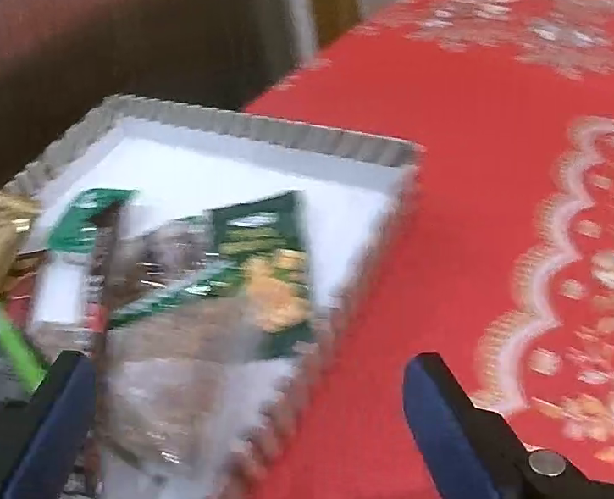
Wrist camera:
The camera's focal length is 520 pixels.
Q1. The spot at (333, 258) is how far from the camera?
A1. 25.8 centimetres.

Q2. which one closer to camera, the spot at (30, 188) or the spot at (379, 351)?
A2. The spot at (379, 351).

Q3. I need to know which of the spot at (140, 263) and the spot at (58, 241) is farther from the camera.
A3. The spot at (58, 241).

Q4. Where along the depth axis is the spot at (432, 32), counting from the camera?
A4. 43.4 centimetres.

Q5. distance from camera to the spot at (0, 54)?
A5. 38.9 centimetres.

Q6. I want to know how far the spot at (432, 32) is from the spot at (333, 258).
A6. 28.4 centimetres.

